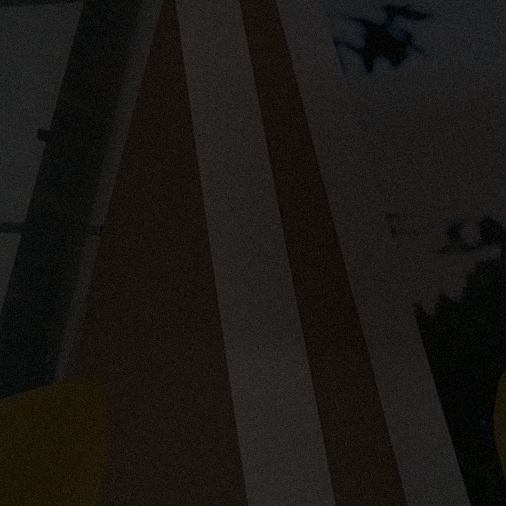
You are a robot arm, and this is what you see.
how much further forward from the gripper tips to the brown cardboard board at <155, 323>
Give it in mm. 74 mm
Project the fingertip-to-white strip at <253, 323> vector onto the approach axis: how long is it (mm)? 69 mm
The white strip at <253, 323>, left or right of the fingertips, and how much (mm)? left by 13 mm
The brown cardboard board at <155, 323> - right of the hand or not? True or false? false
